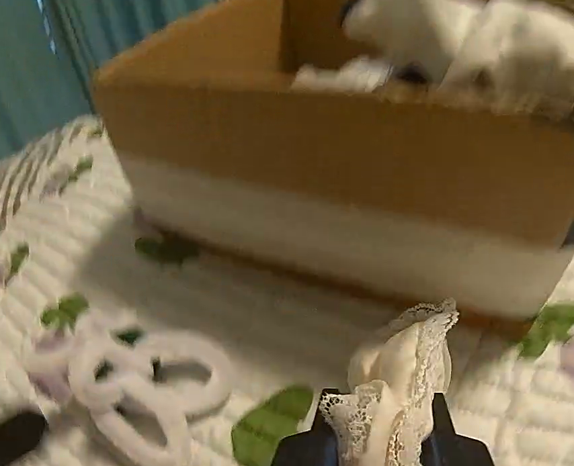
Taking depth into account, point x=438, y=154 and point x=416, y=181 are 1.3 cm apart.
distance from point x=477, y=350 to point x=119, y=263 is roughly 20.6 cm
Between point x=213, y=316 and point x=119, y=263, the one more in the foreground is point x=213, y=316.
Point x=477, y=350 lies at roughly 15.9 cm from the camera.
